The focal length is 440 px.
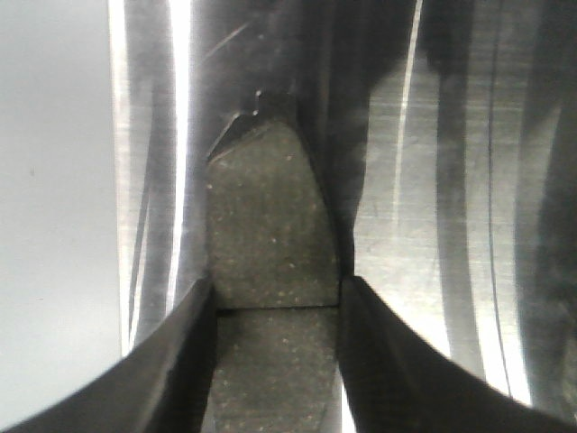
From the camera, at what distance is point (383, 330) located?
8.5 cm

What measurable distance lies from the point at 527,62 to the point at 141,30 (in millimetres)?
103

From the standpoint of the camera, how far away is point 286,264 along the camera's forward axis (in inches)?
4.37

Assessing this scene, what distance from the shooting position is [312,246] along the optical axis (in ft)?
0.363

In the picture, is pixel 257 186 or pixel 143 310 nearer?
pixel 257 186

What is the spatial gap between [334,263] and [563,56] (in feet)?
0.270

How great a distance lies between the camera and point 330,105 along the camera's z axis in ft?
0.395

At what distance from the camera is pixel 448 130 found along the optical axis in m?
0.124

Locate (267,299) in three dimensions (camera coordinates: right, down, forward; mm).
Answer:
(-3, 26, 113)

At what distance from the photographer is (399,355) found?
0.249ft

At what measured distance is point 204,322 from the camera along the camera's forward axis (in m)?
0.099

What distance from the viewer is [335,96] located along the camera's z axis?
0.120m

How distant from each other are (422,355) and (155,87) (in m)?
0.093

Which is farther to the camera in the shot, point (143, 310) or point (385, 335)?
point (143, 310)

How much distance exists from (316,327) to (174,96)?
2.83 inches

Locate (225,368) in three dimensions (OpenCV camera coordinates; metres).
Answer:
(-0.014, 0.045, 0.116)

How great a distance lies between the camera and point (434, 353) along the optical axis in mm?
78

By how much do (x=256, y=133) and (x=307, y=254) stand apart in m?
0.032

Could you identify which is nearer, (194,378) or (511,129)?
(194,378)

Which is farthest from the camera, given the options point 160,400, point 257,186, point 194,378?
point 257,186

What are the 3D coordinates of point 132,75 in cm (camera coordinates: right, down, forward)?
(-4.0, -3.3, 12.3)

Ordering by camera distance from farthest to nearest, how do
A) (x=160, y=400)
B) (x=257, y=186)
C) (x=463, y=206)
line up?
(x=463, y=206) → (x=257, y=186) → (x=160, y=400)
